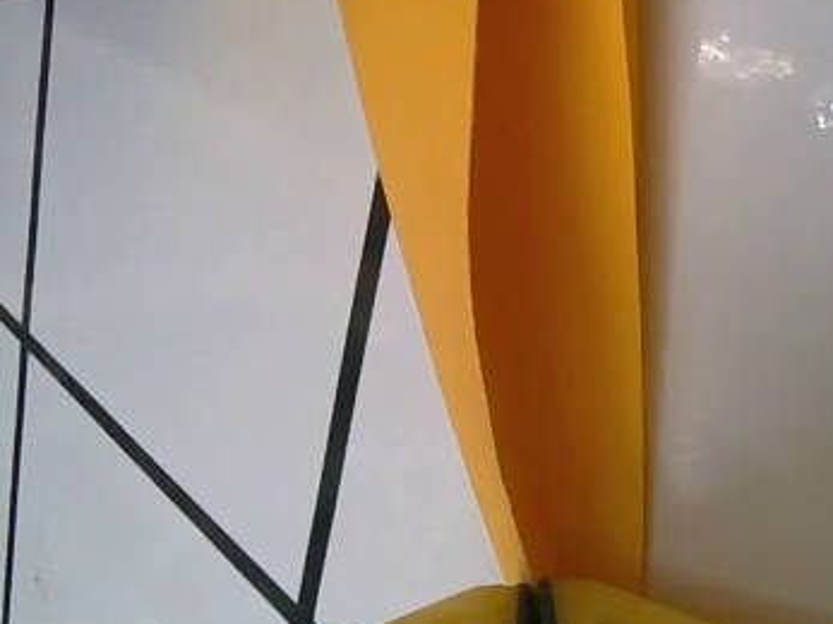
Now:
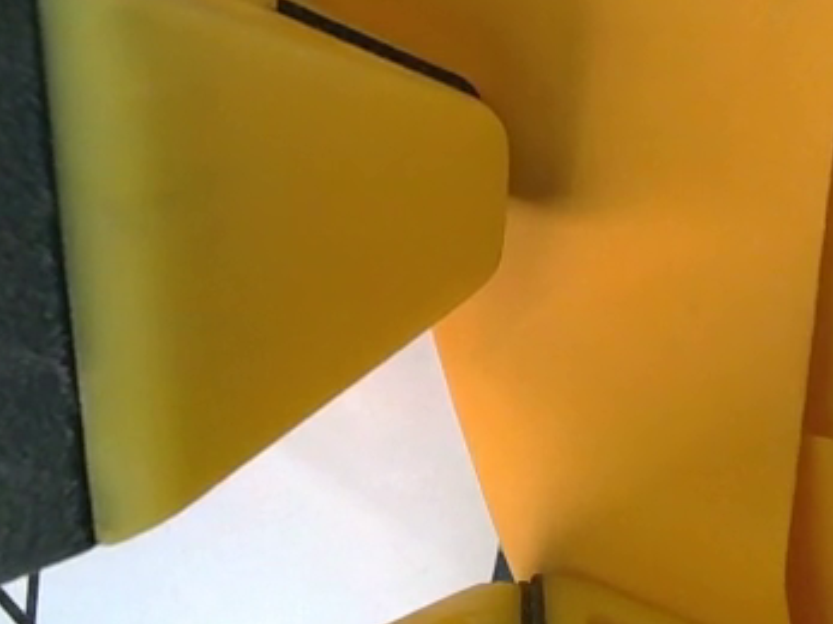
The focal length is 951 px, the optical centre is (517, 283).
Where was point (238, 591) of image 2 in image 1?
[186, 246]
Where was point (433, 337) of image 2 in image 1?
out of view
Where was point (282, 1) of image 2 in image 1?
out of view
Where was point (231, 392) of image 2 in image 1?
out of view
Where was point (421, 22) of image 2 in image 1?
out of view
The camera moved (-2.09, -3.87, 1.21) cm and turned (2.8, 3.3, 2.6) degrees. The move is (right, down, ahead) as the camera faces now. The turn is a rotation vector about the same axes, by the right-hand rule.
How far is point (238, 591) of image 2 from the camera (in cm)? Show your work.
In image 1: (186, 246)
Lens distortion: small
With the camera's turn undone = (186, 246) rotated by (-2.8, -3.3, -2.6) degrees = (123, 309)
Disparity in y = 309 - 591 = -282 px
Pixels from centre = 309 - 283 = 26 px
Depth = (focal length * move down - pixels from centre * move ahead) / disparity = (951 * (-3.87) - 26 * 1.21) / (-282) = (-3680.37 - 31.46) / (-282) = -3711.83 / (-282) = 13.2 cm
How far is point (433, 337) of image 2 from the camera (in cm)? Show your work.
In image 1: out of view, so can't triangulate
Depth ≈ 10.4 cm
